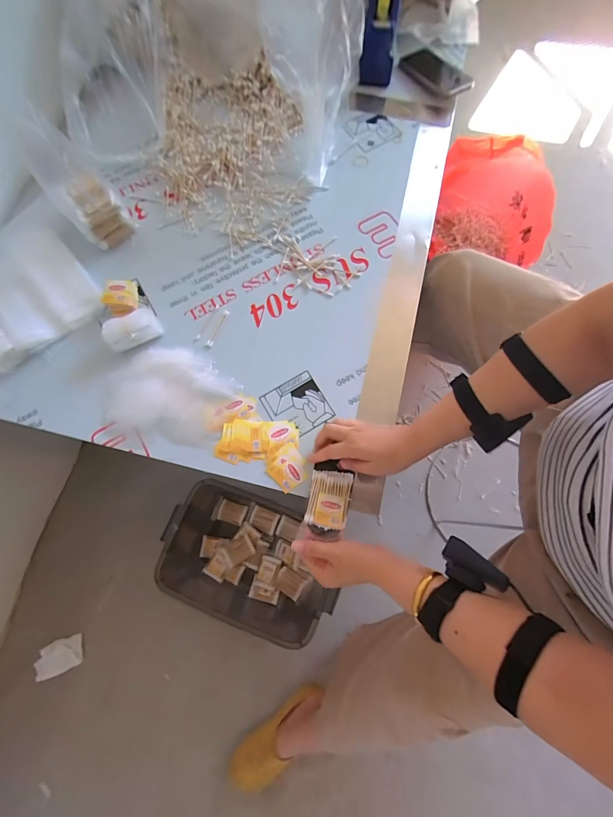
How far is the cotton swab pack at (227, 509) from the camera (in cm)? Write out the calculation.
Endpoints: (214, 508), (245, 518)
Physical size ≈ 8.8 cm
Apparent size = sqrt((245 - 214)^2 + (518 - 508)^2) = 33 px
Focal length ≈ 350 px
Depth = focal length * physical size / apparent size = 350 * 8.8 / 33 = 93.3 cm
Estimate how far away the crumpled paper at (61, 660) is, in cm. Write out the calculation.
Endpoints: (33, 667), (83, 647)
Physical size ≈ 13.3 cm
Apparent size = sqrt((83 - 33)^2 + (667 - 647)^2) = 54 px
Depth = focal length * physical size / apparent size = 350 * 13.3 / 54 = 86.2 cm
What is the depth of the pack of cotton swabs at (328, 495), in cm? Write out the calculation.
Endpoints: (336, 460), (321, 539)
Physical size ≈ 11.7 cm
Apparent size = sqrt((336 - 321)^2 + (539 - 460)^2) = 80 px
Depth = focal length * physical size / apparent size = 350 * 11.7 / 80 = 51.2 cm
